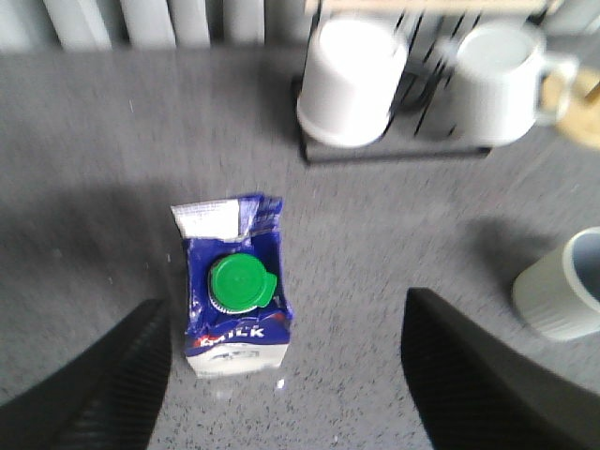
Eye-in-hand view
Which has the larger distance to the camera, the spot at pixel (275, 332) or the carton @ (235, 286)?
the spot at pixel (275, 332)
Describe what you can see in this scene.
A blue and white milk carton with a green cap is on a dark gray speckled countertop. White mugs sit upside down on a dark rack behind it, and another white cup lies at the right. Two dark, blurry gripper fingers show at the bottom of the view.
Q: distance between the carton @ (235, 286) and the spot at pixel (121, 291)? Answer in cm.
around 22.9 cm
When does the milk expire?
I can't tell, because no expiry date is readable in the photo.
